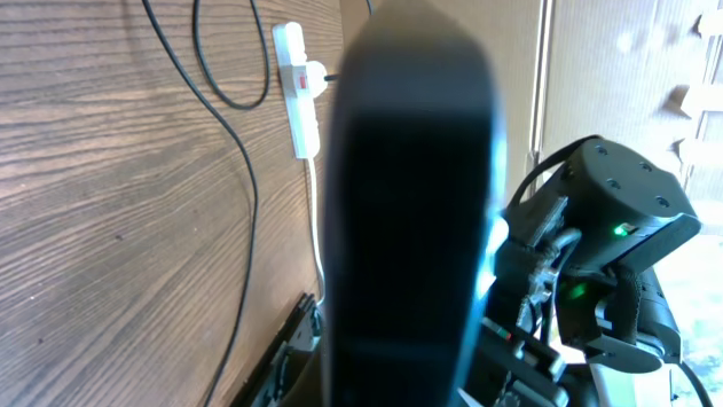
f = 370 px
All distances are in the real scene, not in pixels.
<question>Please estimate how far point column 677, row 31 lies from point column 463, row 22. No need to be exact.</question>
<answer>about 16 inches</answer>
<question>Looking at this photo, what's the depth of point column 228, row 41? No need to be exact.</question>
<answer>about 17 inches</answer>
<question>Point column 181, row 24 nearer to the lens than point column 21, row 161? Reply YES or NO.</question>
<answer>NO</answer>
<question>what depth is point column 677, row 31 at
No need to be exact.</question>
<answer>about 28 inches</answer>
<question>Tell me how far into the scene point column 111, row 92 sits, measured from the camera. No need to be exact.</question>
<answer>about 11 inches</answer>
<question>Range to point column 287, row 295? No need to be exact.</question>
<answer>about 23 inches</answer>
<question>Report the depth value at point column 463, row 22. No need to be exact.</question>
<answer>about 31 inches</answer>
